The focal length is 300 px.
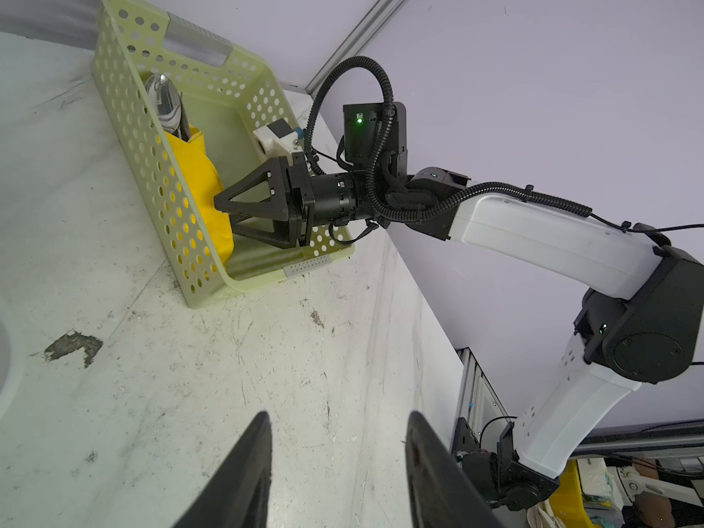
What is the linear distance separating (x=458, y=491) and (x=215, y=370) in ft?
0.902

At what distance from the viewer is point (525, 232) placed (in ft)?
0.954

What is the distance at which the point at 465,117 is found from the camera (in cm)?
61.8

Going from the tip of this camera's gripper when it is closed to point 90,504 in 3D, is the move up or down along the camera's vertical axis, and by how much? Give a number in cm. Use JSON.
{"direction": "down", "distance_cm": 9.9}

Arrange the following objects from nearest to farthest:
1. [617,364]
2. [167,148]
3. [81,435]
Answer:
[81,435] → [167,148] → [617,364]

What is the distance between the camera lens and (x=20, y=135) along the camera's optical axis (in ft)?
0.775

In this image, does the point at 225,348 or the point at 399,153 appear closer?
the point at 225,348

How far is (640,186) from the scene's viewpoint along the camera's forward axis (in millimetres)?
541

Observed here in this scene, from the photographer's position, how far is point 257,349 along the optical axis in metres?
0.328

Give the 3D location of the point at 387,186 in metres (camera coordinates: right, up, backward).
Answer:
(0.039, 0.082, -0.334)

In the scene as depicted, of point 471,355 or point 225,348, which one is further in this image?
point 471,355

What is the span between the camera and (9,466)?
0.172m

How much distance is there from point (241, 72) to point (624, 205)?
2.258 feet

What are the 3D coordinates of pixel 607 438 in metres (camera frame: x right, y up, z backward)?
(0.579, -0.370, -0.701)

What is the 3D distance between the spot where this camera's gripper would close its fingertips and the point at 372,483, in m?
0.353

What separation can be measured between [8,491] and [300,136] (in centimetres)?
37.2

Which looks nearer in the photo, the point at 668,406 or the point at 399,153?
the point at 399,153

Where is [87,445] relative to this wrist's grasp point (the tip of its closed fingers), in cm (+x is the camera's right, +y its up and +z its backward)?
(-18.0, -6.8, -10.6)

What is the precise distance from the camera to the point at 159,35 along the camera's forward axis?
0.321 meters

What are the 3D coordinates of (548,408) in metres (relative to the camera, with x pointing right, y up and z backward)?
(0.249, -0.171, -0.388)

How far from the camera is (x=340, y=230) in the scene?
40.7 cm

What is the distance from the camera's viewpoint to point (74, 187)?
25.3cm

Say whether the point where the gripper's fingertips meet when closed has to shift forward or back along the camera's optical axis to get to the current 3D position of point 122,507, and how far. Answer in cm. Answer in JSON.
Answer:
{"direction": "forward", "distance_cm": 10.8}

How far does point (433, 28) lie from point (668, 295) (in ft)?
1.912

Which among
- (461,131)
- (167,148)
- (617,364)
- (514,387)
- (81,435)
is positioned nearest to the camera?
(81,435)

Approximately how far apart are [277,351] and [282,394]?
4.5cm

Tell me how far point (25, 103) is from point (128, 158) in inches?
3.20
